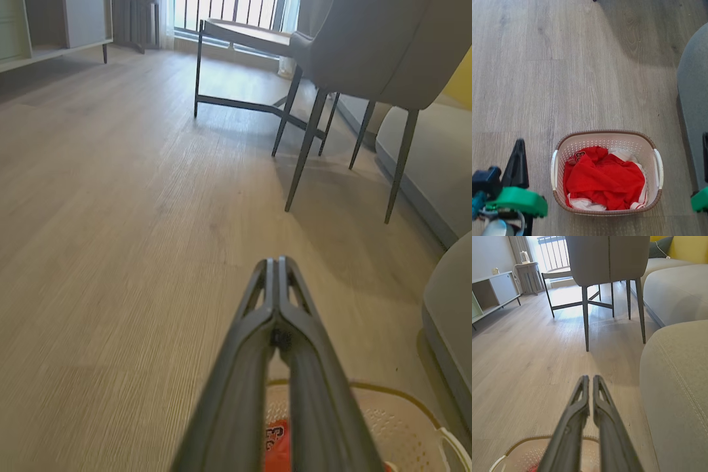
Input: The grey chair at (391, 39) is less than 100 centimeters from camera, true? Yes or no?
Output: Yes
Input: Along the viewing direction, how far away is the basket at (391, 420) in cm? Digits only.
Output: 44
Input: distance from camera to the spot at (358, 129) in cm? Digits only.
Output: 190
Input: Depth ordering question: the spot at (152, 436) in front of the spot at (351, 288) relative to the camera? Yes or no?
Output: Yes
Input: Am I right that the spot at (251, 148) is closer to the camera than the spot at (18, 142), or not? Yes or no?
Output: No
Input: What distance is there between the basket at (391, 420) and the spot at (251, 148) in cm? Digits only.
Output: 128
